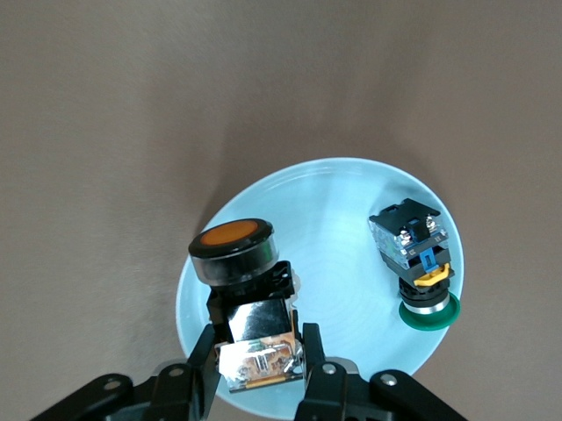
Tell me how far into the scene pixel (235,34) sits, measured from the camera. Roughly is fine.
Roughly 17cm.
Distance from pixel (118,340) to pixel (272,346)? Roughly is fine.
Roughly 13cm.
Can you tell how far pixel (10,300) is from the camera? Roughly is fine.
Roughly 19cm.
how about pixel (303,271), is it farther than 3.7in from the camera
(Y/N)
Y.
